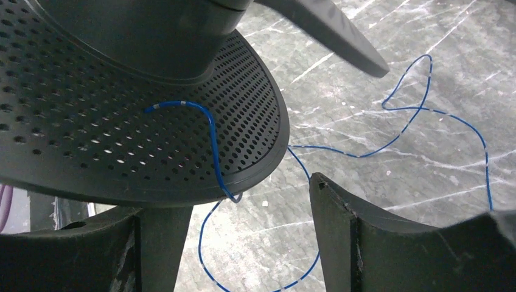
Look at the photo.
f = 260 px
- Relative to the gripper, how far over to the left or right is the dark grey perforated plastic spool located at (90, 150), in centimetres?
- Left 4.1 centimetres.
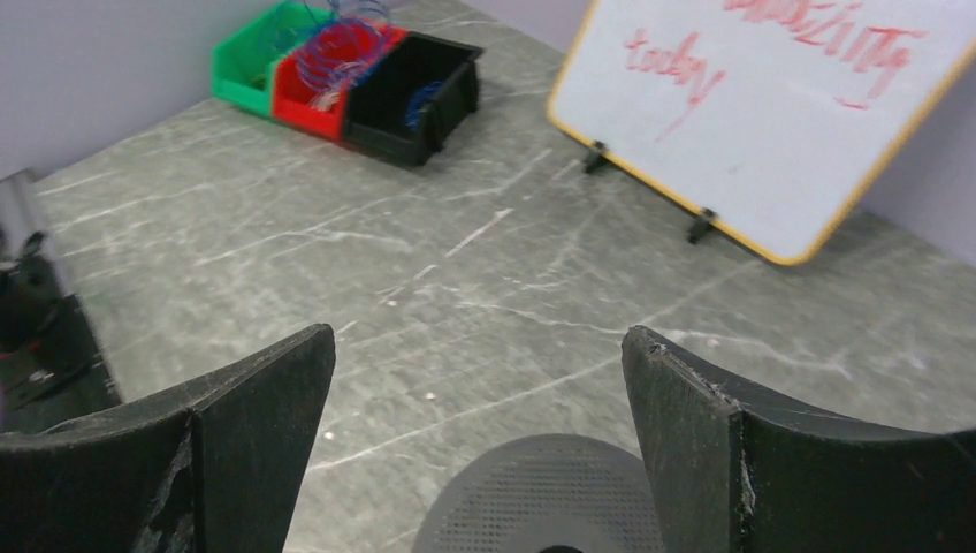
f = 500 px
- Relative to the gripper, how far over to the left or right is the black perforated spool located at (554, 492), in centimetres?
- Right 4.4 centimetres.
